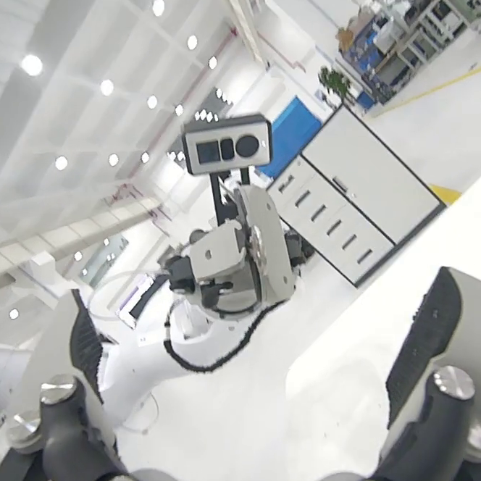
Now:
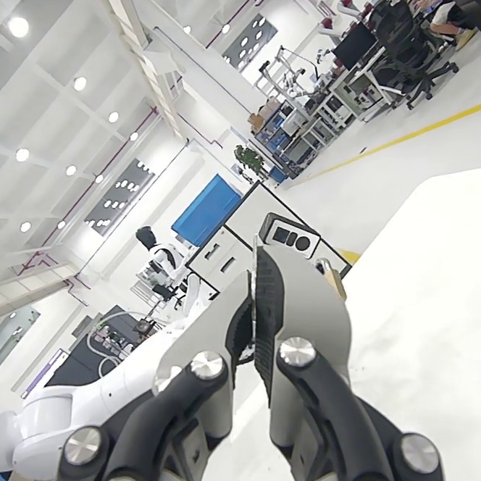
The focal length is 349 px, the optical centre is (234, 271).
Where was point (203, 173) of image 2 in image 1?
[282, 100]
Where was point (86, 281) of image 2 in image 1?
[168, 213]
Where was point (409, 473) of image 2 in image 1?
on the gripper
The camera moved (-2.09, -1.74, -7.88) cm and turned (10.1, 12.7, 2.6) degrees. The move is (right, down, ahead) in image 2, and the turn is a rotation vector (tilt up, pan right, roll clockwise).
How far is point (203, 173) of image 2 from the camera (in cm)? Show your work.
Match in image 1: (282, 100)
Lens distortion: small
Without the rotation = (282, 100) rotated by (-10.1, -12.7, -2.6) degrees = (198, 171)
Parallax in x = 198 - 203 = -5 px, too small to triangulate
Estimated depth ≈ 716.0 cm
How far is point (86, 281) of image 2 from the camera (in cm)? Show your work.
Match in image 1: (168, 213)
Lens distortion: small
Without the rotation = (168, 213) rotated by (-10.1, -12.7, -2.6) degrees = (83, 278)
Parallax in x = 83 - 86 = -3 px, too small to triangulate
Estimated depth ≈ 753.1 cm
